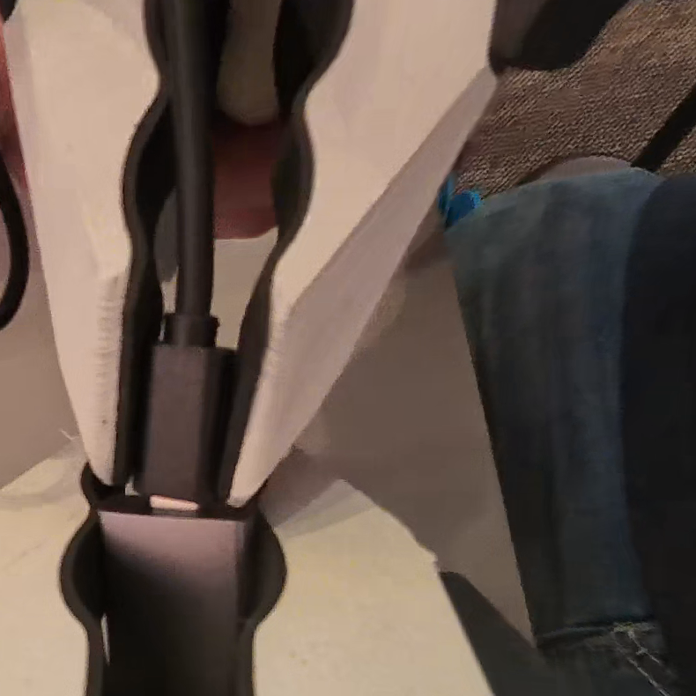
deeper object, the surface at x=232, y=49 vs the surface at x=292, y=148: the surface at x=232, y=49
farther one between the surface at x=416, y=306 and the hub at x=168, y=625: the surface at x=416, y=306
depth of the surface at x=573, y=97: 1.28 metres
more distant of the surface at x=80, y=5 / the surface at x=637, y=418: the surface at x=637, y=418
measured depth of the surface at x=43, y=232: 0.09 metres
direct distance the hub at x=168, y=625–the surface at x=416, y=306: 0.25 metres
